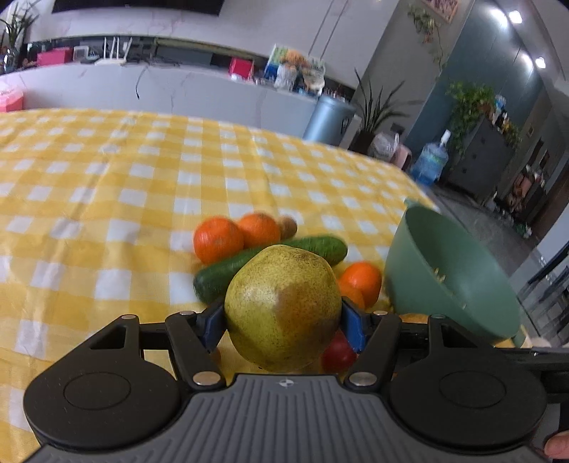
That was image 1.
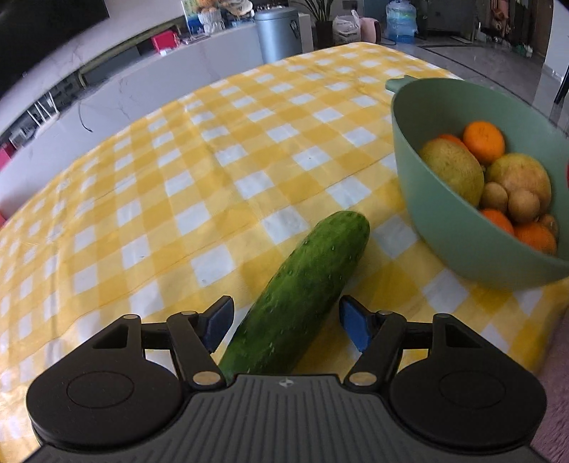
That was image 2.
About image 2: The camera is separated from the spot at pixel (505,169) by 153 mm.
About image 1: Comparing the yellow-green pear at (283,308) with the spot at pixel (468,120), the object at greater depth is the spot at pixel (468,120).
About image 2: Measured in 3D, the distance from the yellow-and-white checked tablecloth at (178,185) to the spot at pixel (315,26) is 1906 mm.
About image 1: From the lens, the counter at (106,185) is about 258 mm away.
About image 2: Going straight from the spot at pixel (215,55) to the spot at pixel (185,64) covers 190 mm.
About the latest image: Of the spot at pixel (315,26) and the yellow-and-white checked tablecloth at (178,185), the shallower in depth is the yellow-and-white checked tablecloth at (178,185).
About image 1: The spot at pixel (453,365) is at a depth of 57 mm.
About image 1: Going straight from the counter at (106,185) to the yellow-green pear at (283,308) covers 270 mm.
